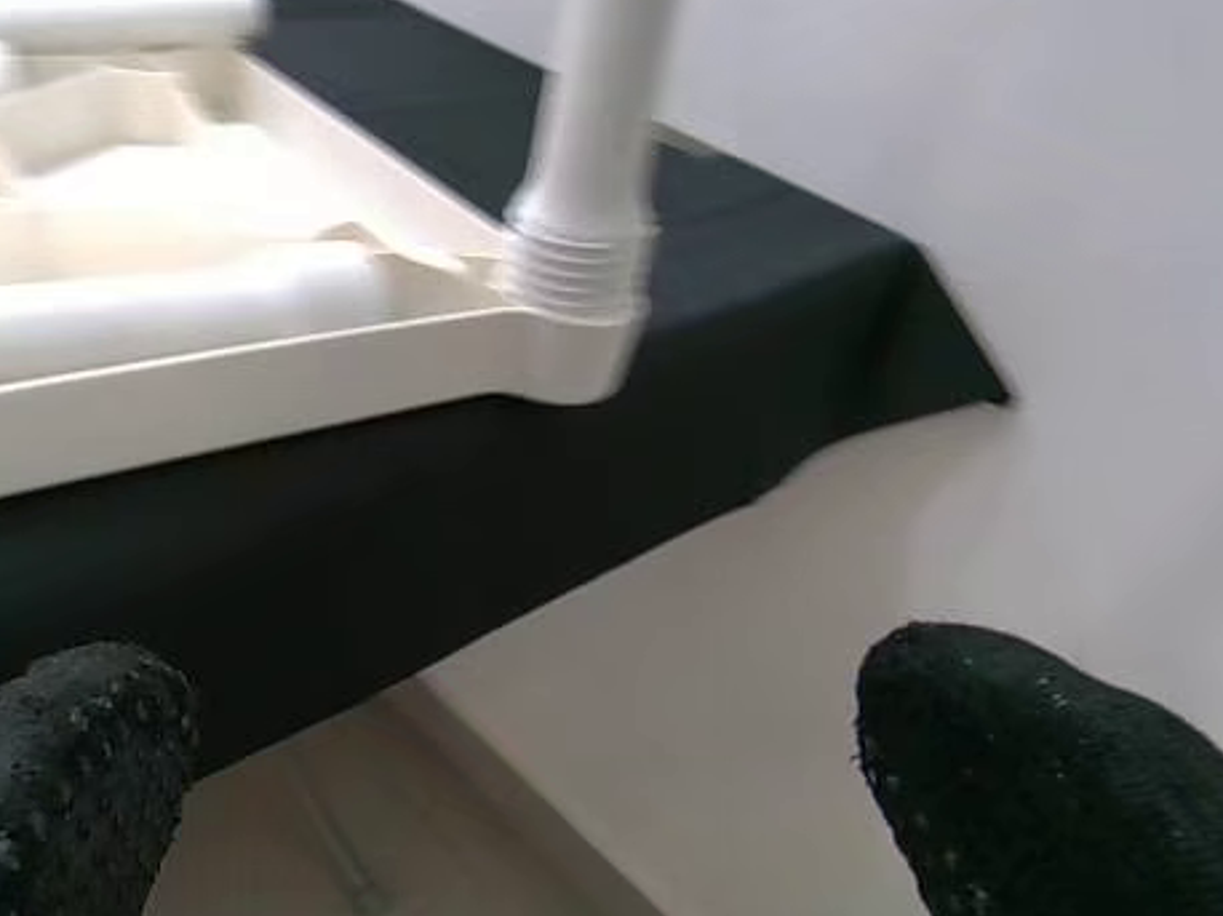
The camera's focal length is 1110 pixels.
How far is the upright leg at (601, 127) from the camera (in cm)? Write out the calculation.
Real size ≈ 4.1 cm
Opposite edges: (539, 120), (655, 134)
Apparent size = sqrt((655 - 539)^2 + (134 - 120)^2) = 117 px
Depth = focal length * real size / apparent size = 1110 * 4.1 / 117 = 38.9 cm
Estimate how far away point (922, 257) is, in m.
0.607
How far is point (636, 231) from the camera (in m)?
0.399
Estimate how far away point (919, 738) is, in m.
0.091
